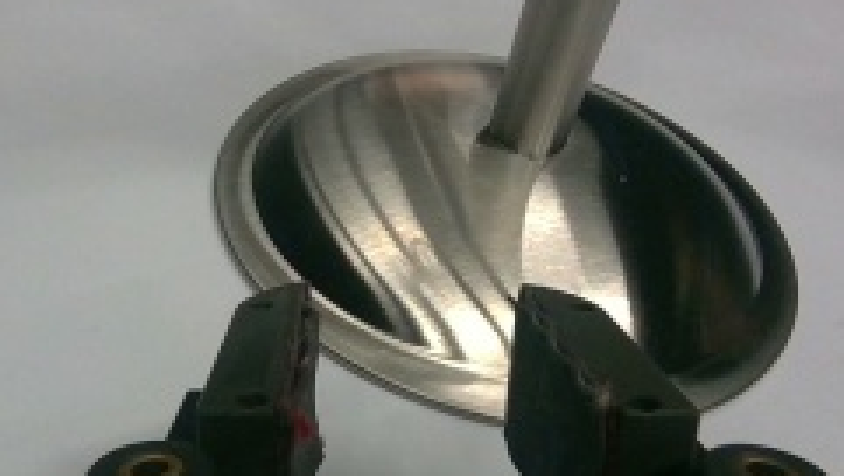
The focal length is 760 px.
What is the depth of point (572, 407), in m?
0.081
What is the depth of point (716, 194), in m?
0.203
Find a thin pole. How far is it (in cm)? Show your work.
Position in the image: (572, 12)
Edges: (524, 10), (604, 37)
Size in pixels = √((604 - 524)² + (37 - 10)²) = 84 px
Actual size ≈ 1.8 cm
Distance = focal length × actual size / size in pixels = 760 × 1.8 / 84 = 16.3 cm
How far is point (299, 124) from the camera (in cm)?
20.4
